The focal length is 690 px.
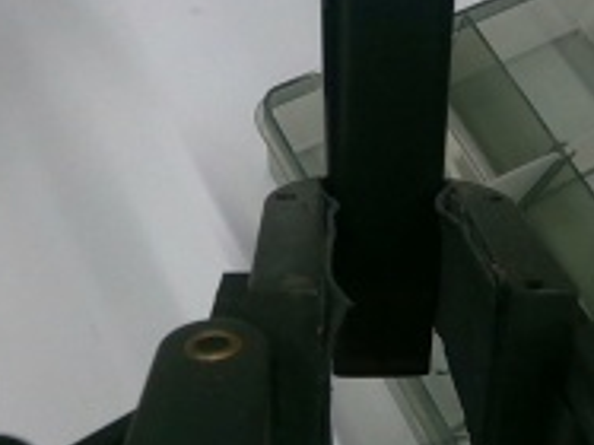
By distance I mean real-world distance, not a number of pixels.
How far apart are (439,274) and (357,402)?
106mm

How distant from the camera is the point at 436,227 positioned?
0.094 meters

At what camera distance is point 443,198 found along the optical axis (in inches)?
3.71

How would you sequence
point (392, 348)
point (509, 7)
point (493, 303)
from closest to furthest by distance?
point (493, 303) → point (392, 348) → point (509, 7)

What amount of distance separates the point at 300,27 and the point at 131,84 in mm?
60

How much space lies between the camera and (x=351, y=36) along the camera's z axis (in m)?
0.084

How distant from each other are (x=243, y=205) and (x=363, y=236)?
0.120 m

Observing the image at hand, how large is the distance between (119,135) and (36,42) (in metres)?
0.045

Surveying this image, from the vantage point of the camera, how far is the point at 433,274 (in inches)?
3.80

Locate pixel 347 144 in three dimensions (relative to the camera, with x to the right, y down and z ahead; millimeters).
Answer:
(7, -10, 90)

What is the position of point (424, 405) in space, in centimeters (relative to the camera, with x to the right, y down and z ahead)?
(2.8, 4.0, 15.3)

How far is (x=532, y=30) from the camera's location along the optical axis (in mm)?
220

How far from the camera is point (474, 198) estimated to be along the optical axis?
0.094 m

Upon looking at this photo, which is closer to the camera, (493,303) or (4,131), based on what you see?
(493,303)

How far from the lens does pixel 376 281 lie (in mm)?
97

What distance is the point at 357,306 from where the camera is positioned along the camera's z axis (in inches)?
3.83

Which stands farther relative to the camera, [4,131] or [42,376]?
[4,131]

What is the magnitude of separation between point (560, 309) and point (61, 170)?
175mm

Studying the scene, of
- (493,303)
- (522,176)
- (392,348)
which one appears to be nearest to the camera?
(493,303)

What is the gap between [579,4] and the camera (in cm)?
22.0

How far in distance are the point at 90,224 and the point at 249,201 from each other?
0.047 meters

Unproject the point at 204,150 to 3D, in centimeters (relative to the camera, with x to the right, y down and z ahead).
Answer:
(-2.9, -2.3, 21.8)
